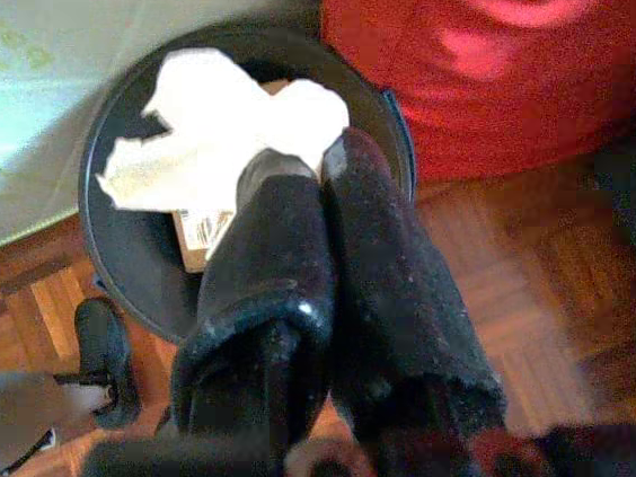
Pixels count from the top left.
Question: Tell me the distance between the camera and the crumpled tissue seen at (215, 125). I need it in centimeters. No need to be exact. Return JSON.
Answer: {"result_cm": 9}

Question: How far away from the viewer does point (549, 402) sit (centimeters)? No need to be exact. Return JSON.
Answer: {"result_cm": 65}

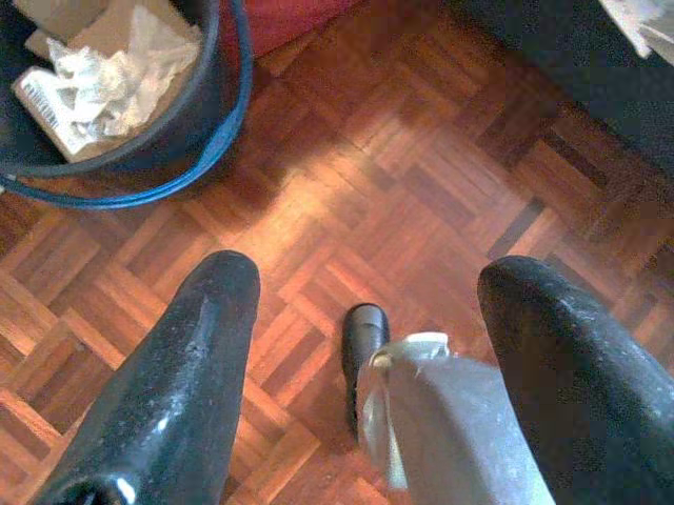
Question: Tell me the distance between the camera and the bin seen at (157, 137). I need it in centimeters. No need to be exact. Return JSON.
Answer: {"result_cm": 39}

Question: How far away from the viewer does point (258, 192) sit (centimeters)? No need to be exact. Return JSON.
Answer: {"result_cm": 65}

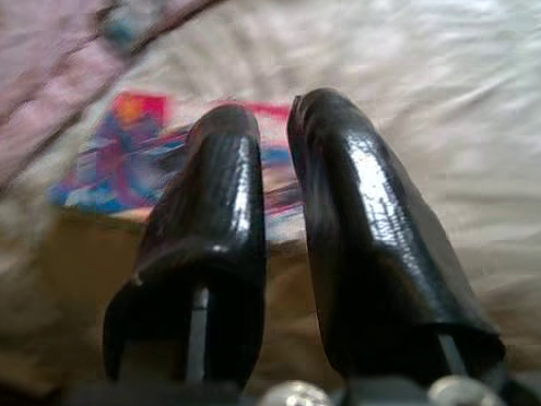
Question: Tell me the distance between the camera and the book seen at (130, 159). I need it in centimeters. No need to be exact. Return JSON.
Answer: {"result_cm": 37}

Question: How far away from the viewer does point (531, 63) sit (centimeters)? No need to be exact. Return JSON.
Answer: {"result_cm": 46}

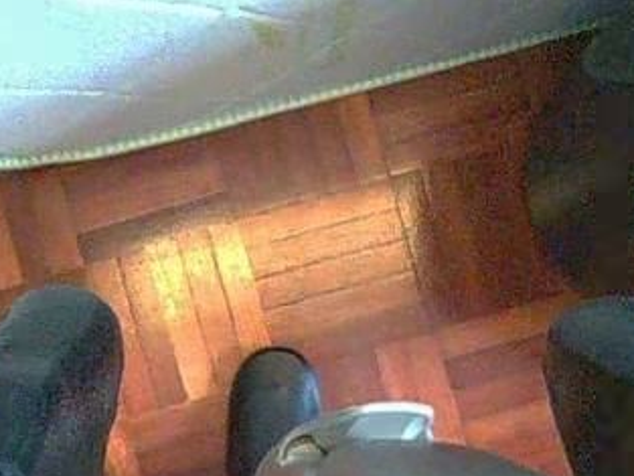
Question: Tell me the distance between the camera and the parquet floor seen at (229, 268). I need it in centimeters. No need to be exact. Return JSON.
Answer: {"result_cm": 63}

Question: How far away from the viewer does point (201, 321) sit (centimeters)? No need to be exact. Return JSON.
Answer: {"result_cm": 63}

